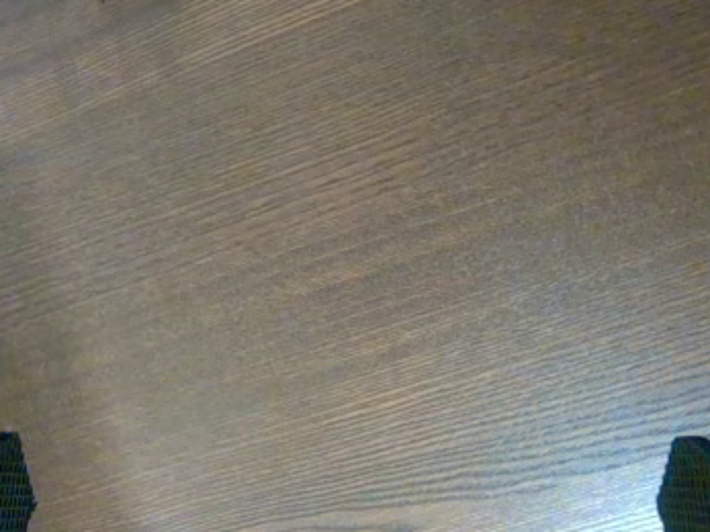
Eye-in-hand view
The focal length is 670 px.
Operator: Please compute the straight-line distance between the spot at pixel column 1, row 471 and the spot at pixel column 506, row 475. Answer in m. Tell me briefly.
Robot: Roughly 0.30 m.
Operator: Distance from the spot at pixel column 119, row 461 to the spot at pixel column 639, row 391? Answer in m. Tell me briefly.
Robot: roughly 0.28 m
Operator: How far is the spot at pixel column 322, row 84 from where the picture was taken? Answer in m. Tell me briefly.
Robot: Maybe 0.36 m.
Operator: Depth check: which is nearer the camera, the spot at pixel column 1, row 471 or the spot at pixel column 473, row 395? Tell me briefly.
Robot: Should be the spot at pixel column 1, row 471.
Operator: Distance of the spot at pixel column 473, row 395 relative to the spot at pixel column 582, row 5? Answer in m. Tell me briefly.
Robot: About 0.21 m, straight-line.
Operator: Need depth of the spot at pixel column 119, row 461 from the camera. Answer in m. Tell me briefly.
Robot: Roughly 0.37 m from the viewpoint.
Operator: How far off is the spot at pixel column 506, row 475 from whoever took this picture? Answer in m. Tell me briefly.
Robot: About 0.35 m from the camera.
